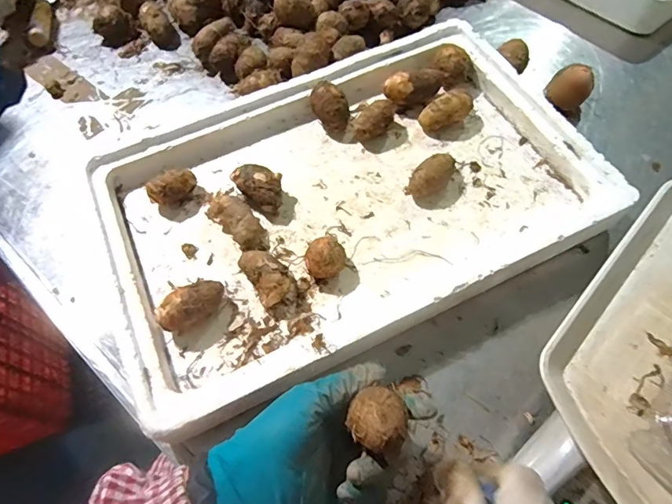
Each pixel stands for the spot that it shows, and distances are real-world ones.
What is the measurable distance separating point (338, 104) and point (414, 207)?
13.7cm

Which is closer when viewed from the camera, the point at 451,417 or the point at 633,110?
the point at 451,417

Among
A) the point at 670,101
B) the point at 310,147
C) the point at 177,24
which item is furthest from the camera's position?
the point at 177,24

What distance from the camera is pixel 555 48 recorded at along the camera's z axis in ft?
1.909

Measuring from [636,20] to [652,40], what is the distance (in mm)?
41

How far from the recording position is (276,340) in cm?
38.8

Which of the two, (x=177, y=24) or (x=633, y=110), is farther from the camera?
(x=177, y=24)

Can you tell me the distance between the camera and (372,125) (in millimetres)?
476

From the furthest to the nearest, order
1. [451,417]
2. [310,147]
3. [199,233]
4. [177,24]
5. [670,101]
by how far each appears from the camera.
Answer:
1. [177,24]
2. [670,101]
3. [310,147]
4. [199,233]
5. [451,417]

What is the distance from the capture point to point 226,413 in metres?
0.340

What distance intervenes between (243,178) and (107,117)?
0.796 ft

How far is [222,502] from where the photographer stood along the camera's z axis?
26.1 centimetres

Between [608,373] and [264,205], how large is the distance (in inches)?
12.06

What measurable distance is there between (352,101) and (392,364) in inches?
11.87

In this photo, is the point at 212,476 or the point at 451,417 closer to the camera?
the point at 212,476

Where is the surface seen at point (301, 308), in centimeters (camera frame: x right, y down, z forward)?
(-3.1, 5.0, 40.2)

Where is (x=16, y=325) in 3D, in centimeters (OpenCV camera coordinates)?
(-73.2, 16.7, 103.3)

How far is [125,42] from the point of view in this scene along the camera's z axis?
622mm

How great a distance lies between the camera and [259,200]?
43.6 centimetres

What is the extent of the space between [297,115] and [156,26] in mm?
264

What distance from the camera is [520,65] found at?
1.767 ft

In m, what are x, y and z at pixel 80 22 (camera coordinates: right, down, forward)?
(-0.376, -0.337, 0.659)

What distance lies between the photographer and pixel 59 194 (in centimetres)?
50.2
